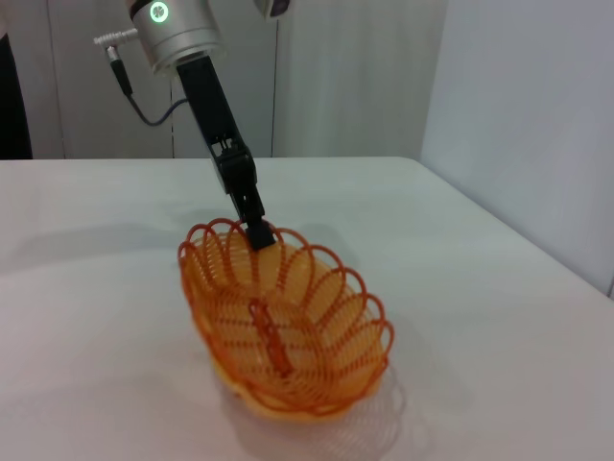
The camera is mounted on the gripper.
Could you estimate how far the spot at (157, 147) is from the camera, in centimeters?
172.2 centimeters or so.
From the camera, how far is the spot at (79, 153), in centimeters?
The spot at (79, 153) sits about 167.5 centimeters away.
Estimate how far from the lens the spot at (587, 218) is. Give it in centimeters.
About 61.1 centimeters from the camera.
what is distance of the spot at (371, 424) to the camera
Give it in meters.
0.388 meters from the camera.
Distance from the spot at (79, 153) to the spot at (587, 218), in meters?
roughly 1.446 meters
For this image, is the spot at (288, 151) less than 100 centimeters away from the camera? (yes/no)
no
